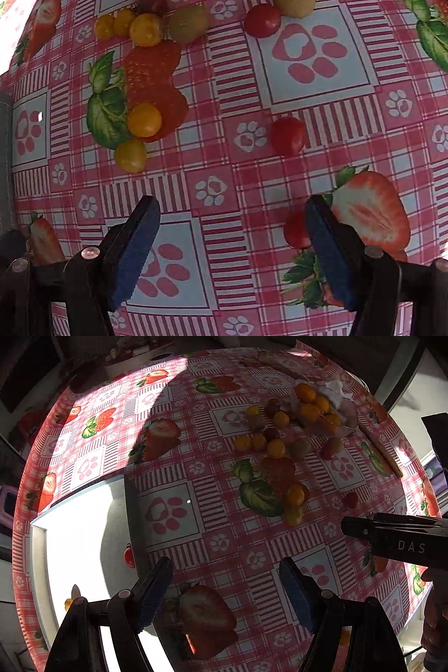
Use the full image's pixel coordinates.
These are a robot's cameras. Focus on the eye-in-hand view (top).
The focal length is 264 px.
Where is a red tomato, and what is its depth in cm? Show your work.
Pixel: (287, 135)
Opposite edges: (284, 116), (292, 155)
Size in pixels = √((292 - 284)² + (155 - 116)²) = 40 px
Physical size ≈ 2.2 cm
Depth = focal length · physical size / size in pixels = 264 · 2.2 / 40 = 14.5 cm
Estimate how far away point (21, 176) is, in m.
0.19
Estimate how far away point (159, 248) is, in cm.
15.5
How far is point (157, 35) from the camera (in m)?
0.17
